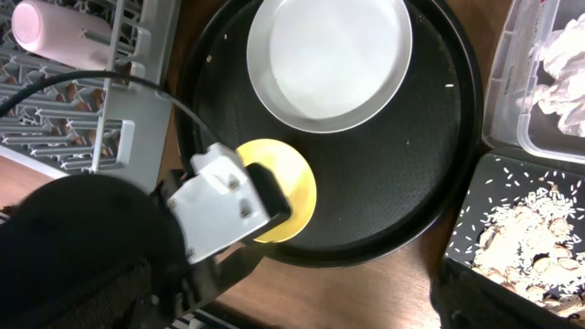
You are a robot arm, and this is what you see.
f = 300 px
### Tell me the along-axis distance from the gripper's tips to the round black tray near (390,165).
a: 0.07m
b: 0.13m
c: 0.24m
c

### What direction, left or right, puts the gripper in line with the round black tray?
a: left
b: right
b

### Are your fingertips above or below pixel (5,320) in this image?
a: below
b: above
b

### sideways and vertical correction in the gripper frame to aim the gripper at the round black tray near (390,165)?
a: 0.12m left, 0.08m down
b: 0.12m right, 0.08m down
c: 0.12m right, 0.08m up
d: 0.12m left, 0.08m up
b

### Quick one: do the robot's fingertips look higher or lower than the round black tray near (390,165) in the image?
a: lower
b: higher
a

